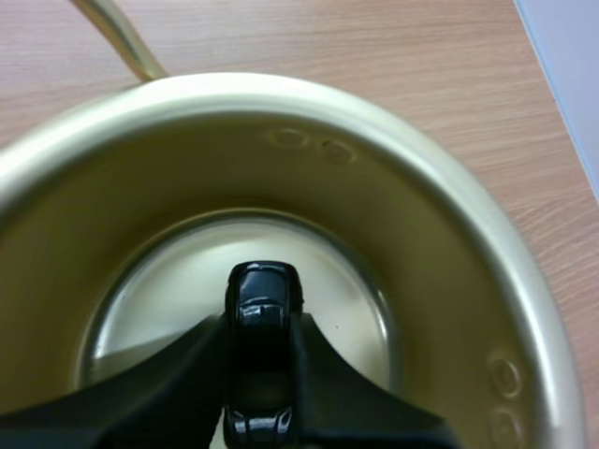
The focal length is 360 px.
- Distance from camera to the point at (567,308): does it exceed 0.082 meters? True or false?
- true
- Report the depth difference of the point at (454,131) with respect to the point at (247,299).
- 0.076 meters
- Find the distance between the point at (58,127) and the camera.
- 0.090 meters
